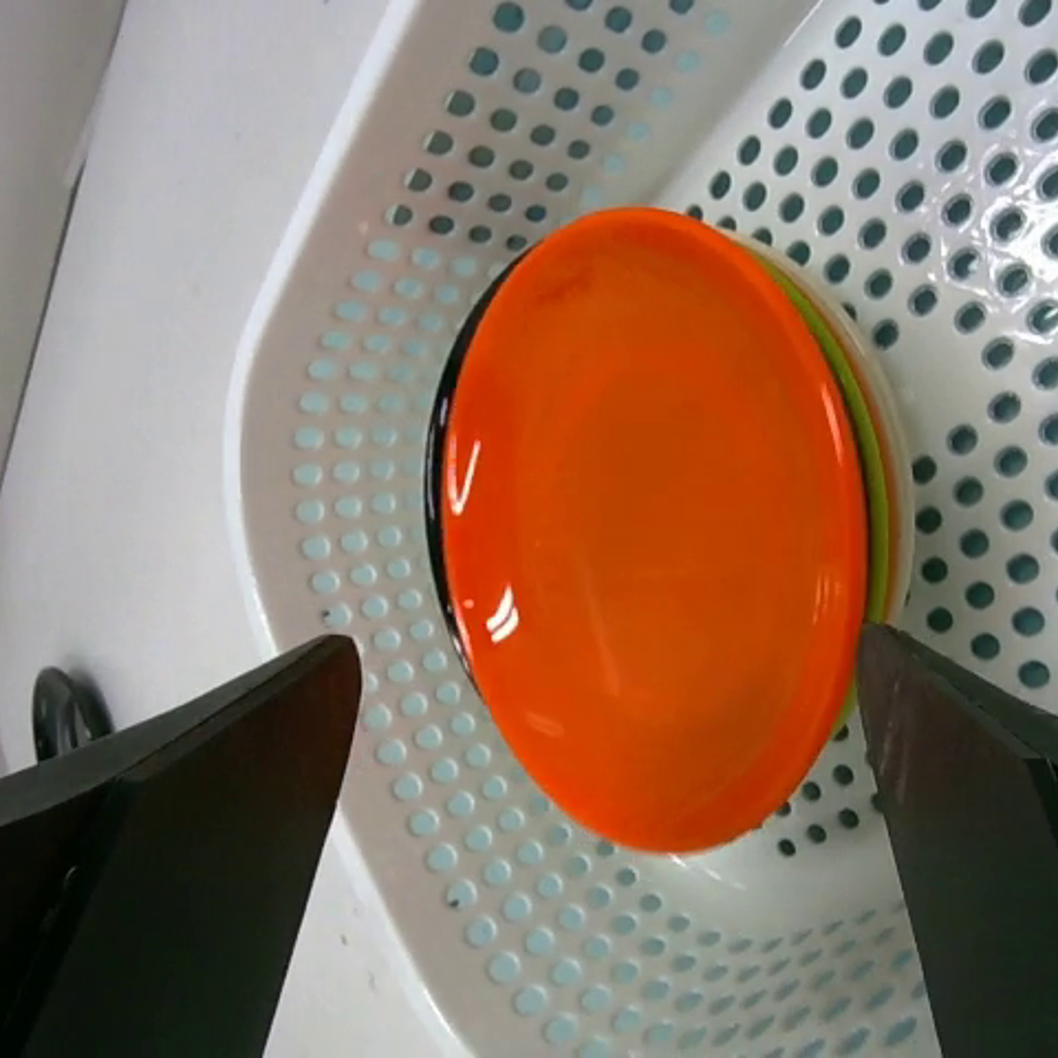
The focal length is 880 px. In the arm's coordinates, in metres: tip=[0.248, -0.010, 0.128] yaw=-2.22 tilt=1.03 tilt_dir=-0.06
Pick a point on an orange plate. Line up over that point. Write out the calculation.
Orange plate: at (655, 523)
Going straight down, the gripper lands at: (796, 604)
Error right in the picture ≈ -0.043 m
Error up in the picture ≈ 0.016 m
Picture right, in the arm's axes = (cos(yaw), sin(yaw)) = (cos(-2.22), sin(-2.22)) = (-0.605, -0.797)
Picture up, in the arm's axes = (-sin(yaw), cos(yaw)) = (0.797, -0.605)
Move = error right * picture right + error up * picture up = -0.043 * (-0.605, -0.797) + 0.016 * (0.797, -0.605) = (0.039, 0.025) m
New position = tip + move = (0.248, -0.010) + (0.039, 0.025) = (0.287, 0.015) m
Length of the move = sqrt(0.039^2 + 0.025^2) = 0.046 m
Lined up already (within 0.02 m)? 0.046 >= 0.02, so no
